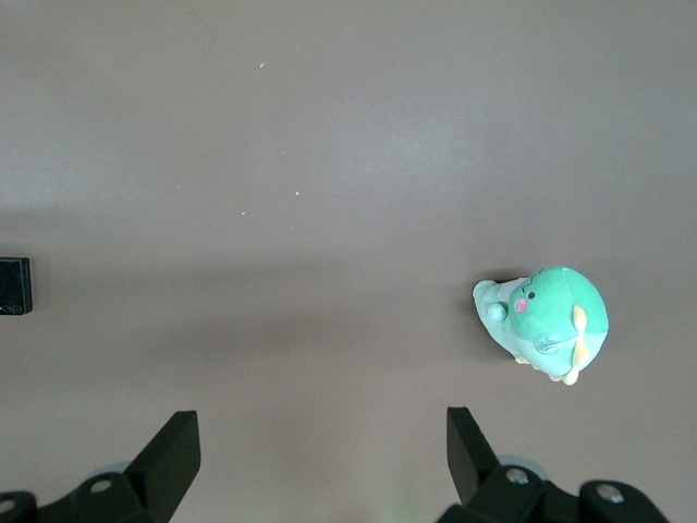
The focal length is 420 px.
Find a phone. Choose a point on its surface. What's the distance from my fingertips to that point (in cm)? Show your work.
Where the fingertips would meet: pixel (323, 416), depth ≈ 16.4 cm
Phone: pixel (14, 287), depth ≈ 60.0 cm
Forward = object depth − fingertip depth = 60.0 − 16.4 = 43.6 cm
Right of the fingertips ≈ -47.3 cm
Down from the fingertips ≈ -2.5 cm
Distance = √(forward² + right² + down²) = √(43.6² + (-47.3)² + (-2.5)²) = 64.4 cm
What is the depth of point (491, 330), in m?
0.57
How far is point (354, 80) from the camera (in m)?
0.58
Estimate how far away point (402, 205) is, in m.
0.61
